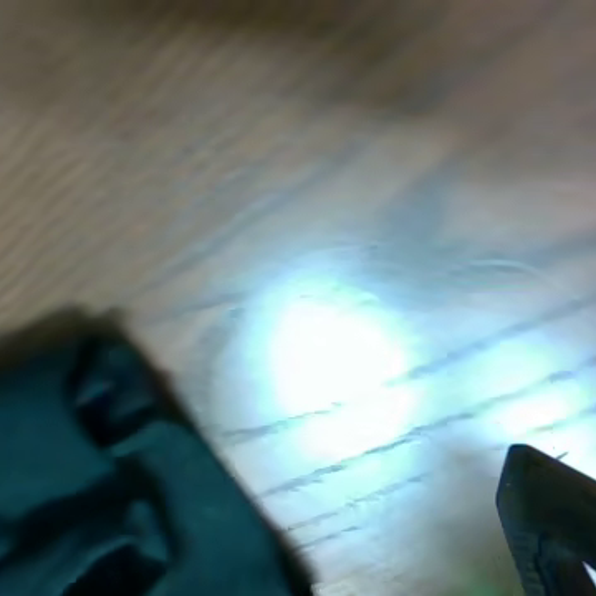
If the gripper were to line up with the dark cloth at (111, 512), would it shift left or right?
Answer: Hmm, left.
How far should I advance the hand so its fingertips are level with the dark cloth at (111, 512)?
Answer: 2.7 inches forward.
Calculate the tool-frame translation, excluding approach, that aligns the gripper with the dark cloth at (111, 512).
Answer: Move 1.7 inches left and 3.0 inches down.
